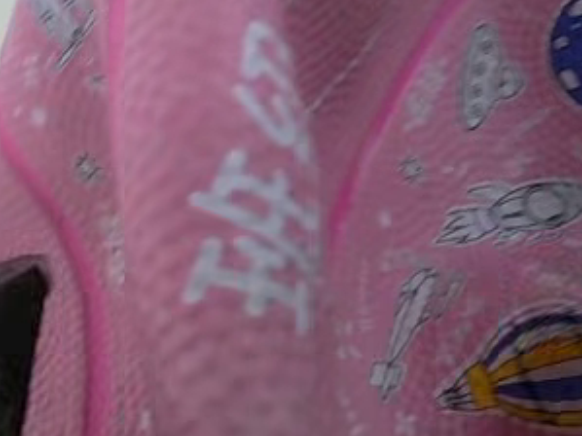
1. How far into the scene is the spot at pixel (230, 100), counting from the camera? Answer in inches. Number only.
3
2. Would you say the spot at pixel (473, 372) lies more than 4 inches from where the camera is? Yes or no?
yes
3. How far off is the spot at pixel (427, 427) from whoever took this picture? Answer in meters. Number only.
0.13
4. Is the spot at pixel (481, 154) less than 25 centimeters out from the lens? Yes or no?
yes
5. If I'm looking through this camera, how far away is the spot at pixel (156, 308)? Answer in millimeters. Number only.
68
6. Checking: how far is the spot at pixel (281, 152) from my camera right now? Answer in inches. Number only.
3
